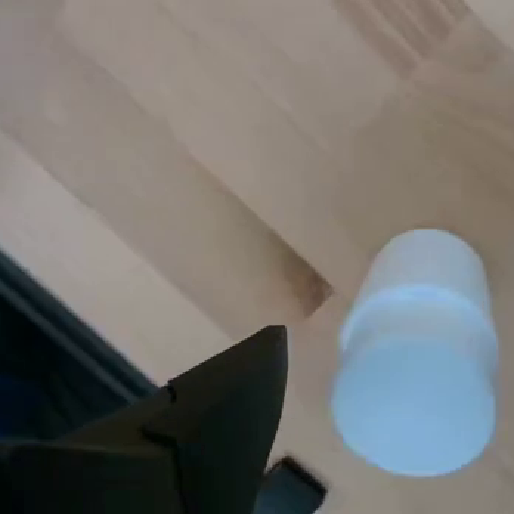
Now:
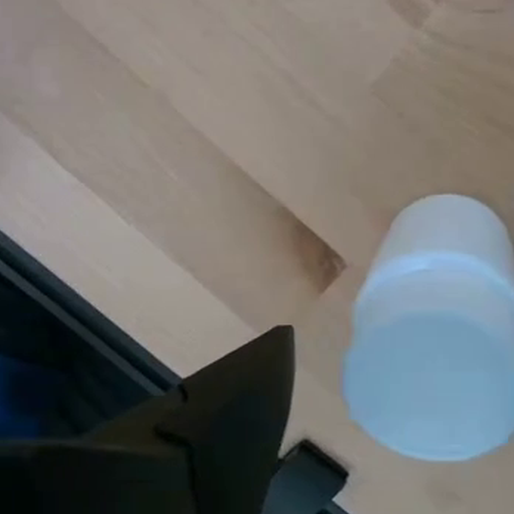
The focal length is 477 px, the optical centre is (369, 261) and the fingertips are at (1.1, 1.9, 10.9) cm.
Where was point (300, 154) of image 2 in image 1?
[293, 186]
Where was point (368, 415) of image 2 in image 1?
[353, 430]
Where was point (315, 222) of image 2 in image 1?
[305, 249]
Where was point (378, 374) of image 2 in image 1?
[365, 393]
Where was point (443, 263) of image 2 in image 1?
[425, 295]
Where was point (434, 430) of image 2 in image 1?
[413, 444]
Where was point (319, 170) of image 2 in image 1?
[310, 202]
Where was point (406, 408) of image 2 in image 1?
[389, 424]
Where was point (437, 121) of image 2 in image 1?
[422, 162]
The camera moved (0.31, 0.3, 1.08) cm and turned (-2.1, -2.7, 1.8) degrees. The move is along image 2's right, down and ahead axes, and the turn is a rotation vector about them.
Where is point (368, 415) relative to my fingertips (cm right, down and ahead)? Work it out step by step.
Match in image 1: (353, 430)
Lens distortion: small
Without the rotation = (353, 430) rotated by (2.1, 2.7, -1.8) degrees = (381, 411)
Shift in x = 381 − 368 = 13 px
Pixels from centre = 381 − 369 = 12 px
Depth = (focal length × move right − pixels from centre × move ahead) ÷ shift = (477 × 0.31 − 12 × 1.08) ÷ 13 = (147.87 − 12.96) ÷ 13 = 134.91 ÷ 13 = 10.4 cm
Right of the camera = (x − centre x) × depth ÷ focal length = (368 − 369) × 10.4 ÷ 477 = 0.0 cm
Down from the camera = (y − centre y) × depth ÷ focal length = (415 − 261) × 10.4 ÷ 477 = 3.4 cm
From the fingertips = (right, down, depth) − fingertips = (0.0, 3.4, 10.4) − (1.1, 1.9, 10.9) = (-1.1, 1.5, -0.5) cm
Between the fingers? maybe
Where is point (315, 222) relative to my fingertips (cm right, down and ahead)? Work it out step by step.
Match in image 1: (305, 249)
Lens distortion: small
Without the rotation = (305, 249) rotated by (2.1, 2.7, -1.8) degrees = (327, 233)
Shift in x = 327 − 315 = 12 px
Pixels from centre = 327 − 369 = -42 px
Depth = (focal length × move right − pixels from centre × move ahead) ÷ shift = (477 × 0.31 − (-42) × 1.08) ÷ 12 = (147.87 − (-45.36)) ÷ 12 = 193.23 ÷ 12 = 16.1 cm
Right of the camera = (x − centre x) × depth ÷ focal length = (315 − 369) × 16.1 ÷ 477 = -1.8 cm
Down from the camera = (y − centre y) × depth ÷ focal length = (222 − 261) × 16.1 ÷ 477 = -1.3 cm
From the fingertips = (right, down, depth) − fingertips = (-1.8, -1.3, 16.1) − (1.1, 1.9, 10.9) = (-2.9, -3.2, 5.2) cm
Between the fingers? no
